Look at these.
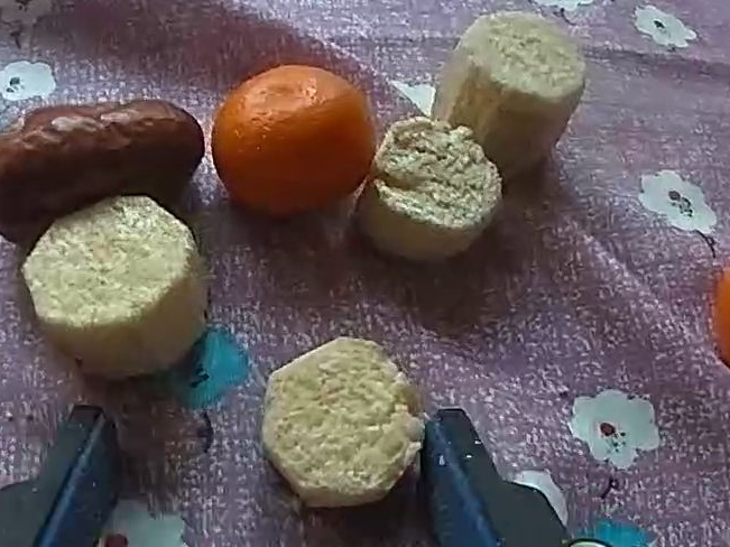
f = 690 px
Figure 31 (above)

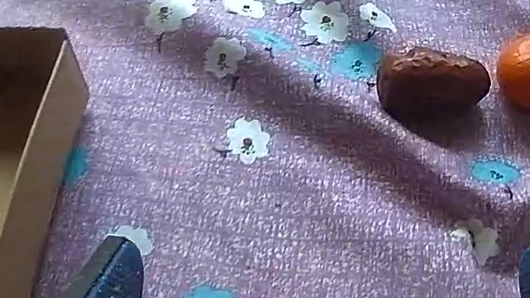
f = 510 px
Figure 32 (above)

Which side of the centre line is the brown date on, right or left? right
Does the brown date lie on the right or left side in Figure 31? left
